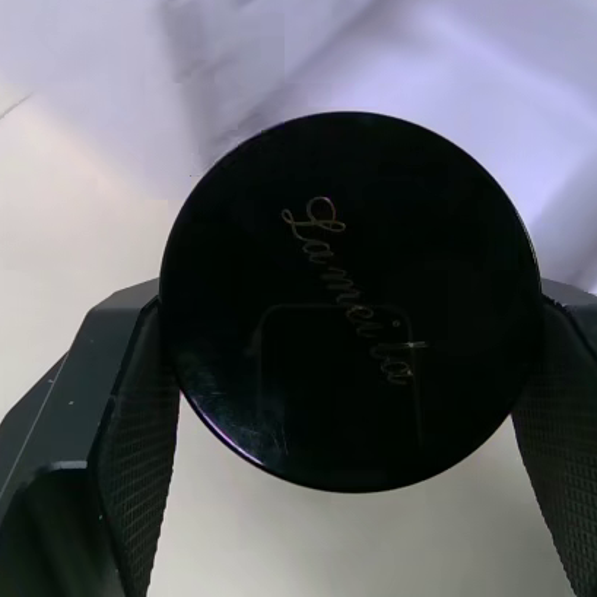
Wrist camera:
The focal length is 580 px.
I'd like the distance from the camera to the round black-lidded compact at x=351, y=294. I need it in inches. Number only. 3.0
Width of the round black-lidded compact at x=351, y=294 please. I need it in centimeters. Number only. 5.0
